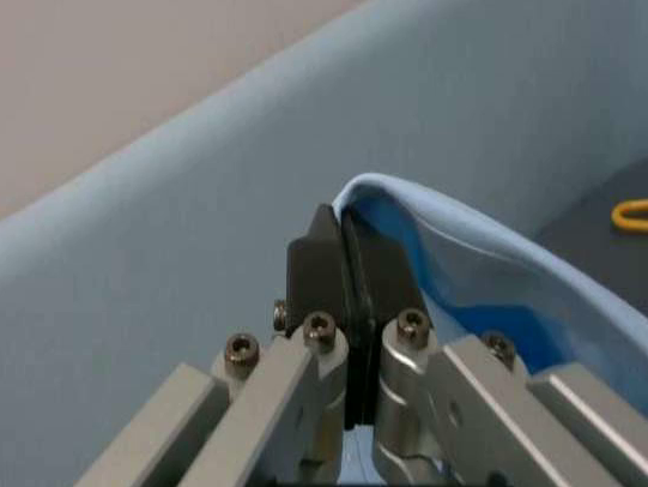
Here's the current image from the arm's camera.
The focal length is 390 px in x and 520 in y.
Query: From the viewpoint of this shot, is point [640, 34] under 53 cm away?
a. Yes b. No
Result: b
